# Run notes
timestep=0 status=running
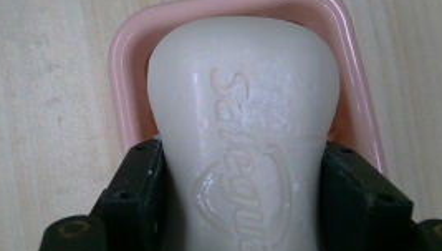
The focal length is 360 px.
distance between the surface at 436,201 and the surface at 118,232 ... 13.9 centimeters
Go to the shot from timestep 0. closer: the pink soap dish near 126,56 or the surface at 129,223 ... the surface at 129,223
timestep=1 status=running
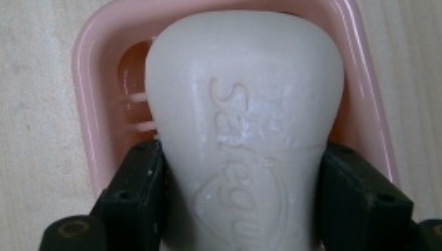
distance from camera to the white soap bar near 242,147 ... 7.5 centimeters
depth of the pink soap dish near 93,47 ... 10.0 centimeters
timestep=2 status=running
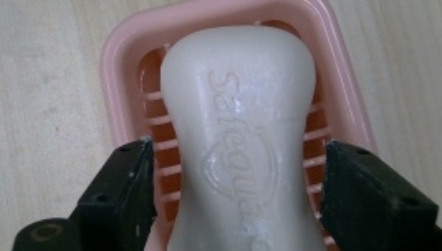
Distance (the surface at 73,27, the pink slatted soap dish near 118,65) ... 5.3 centimeters
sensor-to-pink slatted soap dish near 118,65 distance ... 12.2 centimeters
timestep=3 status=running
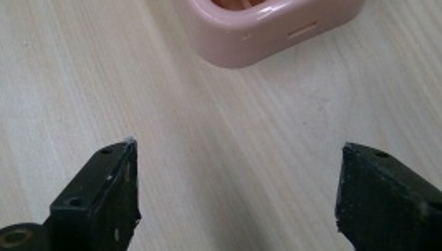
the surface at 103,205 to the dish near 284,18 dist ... 10.2 centimeters
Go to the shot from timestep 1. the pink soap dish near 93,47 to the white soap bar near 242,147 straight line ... 5.4 centimeters
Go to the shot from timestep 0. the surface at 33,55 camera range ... 15.2 centimeters
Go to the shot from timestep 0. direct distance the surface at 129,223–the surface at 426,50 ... 14.6 centimeters
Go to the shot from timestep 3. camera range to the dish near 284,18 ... 14.1 centimeters
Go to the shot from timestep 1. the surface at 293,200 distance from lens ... 7.6 centimeters
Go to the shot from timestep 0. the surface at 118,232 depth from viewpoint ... 6.8 centimeters
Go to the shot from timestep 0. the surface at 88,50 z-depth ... 15.3 centimeters
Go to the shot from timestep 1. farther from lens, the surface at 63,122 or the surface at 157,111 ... the surface at 63,122
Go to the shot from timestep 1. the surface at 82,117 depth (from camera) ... 10.0 centimeters
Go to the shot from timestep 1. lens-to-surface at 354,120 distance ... 10.6 centimeters
